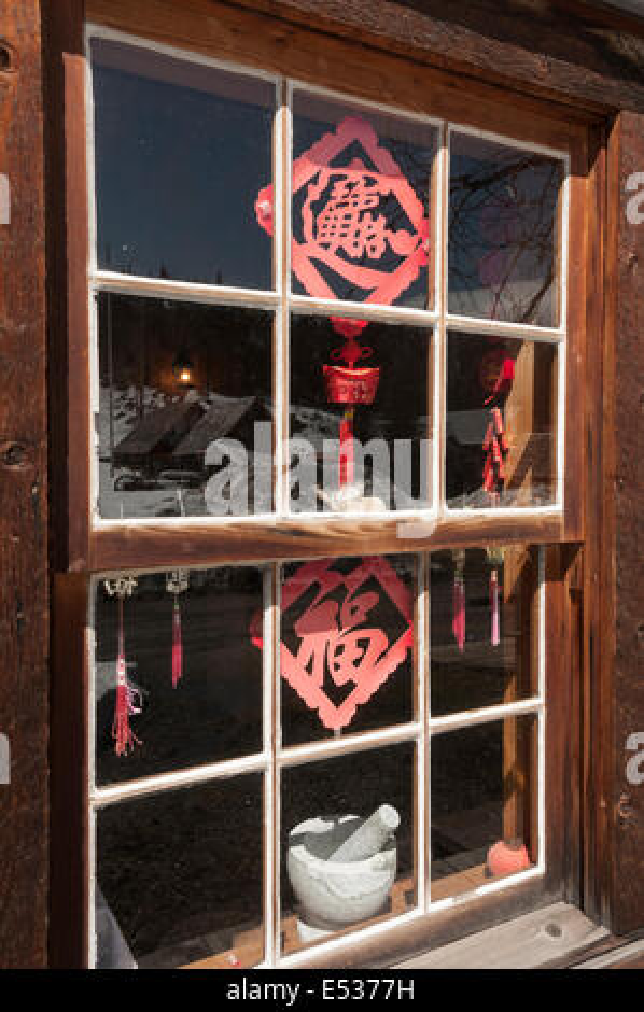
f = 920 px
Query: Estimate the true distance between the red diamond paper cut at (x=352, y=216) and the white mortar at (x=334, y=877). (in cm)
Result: approx. 111 centimetres
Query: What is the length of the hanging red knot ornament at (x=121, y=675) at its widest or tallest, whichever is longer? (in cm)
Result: approx. 28 centimetres
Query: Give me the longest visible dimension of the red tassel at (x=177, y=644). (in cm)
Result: approx. 16 centimetres
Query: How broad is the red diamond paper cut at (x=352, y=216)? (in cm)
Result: approx. 30 centimetres
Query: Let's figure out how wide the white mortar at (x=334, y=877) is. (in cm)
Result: approx. 18 centimetres
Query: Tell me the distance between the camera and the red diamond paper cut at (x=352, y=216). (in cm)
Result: approx. 155 centimetres
